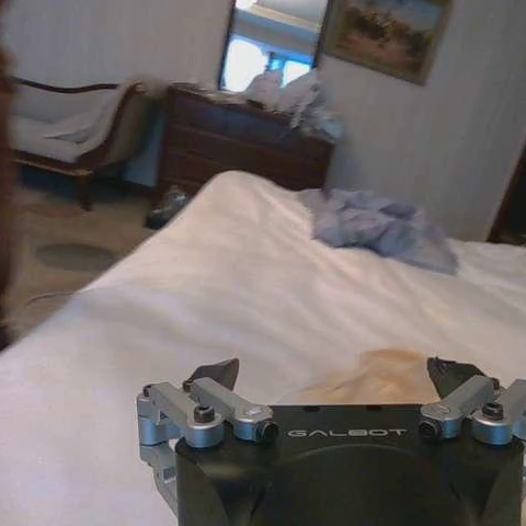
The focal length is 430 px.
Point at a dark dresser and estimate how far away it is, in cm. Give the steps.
Location: (210, 137)
Edges: (163, 142), (329, 163)
Span in pixels = √((329 - 163)² + (163 - 142)²) = 167 px
Real span ≈ 113.6 cm
Depth = focal length · real span / span in pixels = 430 · 113.6 / 167 = 292.5 cm
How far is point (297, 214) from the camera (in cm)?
126.7
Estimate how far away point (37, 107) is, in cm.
313.4
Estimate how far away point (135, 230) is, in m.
2.663
